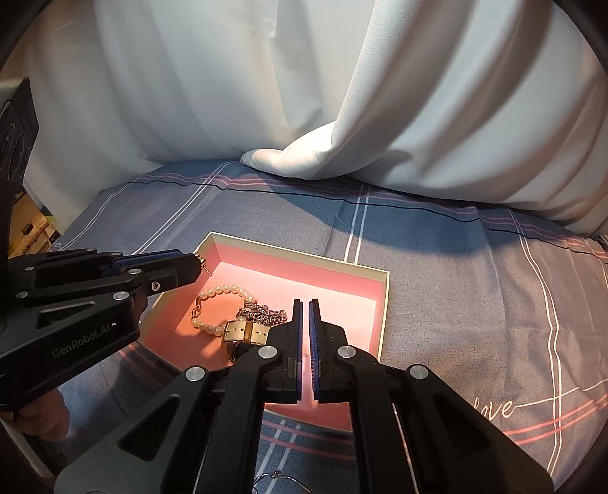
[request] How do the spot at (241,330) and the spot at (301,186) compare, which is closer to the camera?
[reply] The spot at (241,330).
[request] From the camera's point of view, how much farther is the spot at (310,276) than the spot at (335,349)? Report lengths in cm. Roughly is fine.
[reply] Approximately 17cm.
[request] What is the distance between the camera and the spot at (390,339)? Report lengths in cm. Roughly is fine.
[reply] Approximately 21cm.
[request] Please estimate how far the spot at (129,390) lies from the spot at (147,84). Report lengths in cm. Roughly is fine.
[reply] Approximately 49cm.
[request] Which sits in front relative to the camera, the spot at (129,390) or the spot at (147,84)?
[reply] The spot at (129,390).
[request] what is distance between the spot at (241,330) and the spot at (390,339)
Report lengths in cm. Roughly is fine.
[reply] Approximately 14cm.
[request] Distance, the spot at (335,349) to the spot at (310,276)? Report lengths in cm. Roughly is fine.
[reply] Approximately 17cm.
